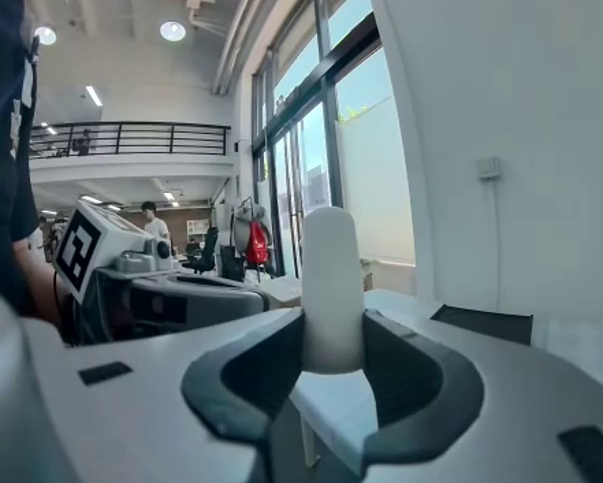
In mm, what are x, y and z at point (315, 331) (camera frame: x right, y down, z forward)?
(6, 45, 100)

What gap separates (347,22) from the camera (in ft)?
4.551

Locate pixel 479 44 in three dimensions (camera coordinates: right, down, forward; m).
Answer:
(0.692, -0.789, 0.405)

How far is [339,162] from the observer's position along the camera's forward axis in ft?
5.713

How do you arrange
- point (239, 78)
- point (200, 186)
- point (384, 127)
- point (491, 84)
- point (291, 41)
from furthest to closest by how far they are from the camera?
1. point (200, 186)
2. point (239, 78)
3. point (291, 41)
4. point (384, 127)
5. point (491, 84)

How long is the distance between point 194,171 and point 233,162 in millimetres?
846

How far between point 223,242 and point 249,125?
237.4 cm

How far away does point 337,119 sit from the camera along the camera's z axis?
171.1cm

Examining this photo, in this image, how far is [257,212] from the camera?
3009 millimetres

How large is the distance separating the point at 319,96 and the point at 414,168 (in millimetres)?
1658

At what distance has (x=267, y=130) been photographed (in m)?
2.905

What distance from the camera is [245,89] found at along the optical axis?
11.800 feet

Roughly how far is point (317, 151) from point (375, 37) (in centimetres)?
121.3

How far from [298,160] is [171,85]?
13.593 feet

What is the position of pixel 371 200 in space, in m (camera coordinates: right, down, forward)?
(0.544, -0.319, 1.524)

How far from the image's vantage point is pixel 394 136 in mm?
1217

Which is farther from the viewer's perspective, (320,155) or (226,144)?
(226,144)

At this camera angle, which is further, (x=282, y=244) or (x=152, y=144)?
(x=152, y=144)

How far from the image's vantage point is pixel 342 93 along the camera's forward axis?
1623 mm

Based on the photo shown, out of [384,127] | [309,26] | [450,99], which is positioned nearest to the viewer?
[450,99]

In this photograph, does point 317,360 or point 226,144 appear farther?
point 226,144

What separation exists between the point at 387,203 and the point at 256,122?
10.953 feet

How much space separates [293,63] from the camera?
2.442 meters
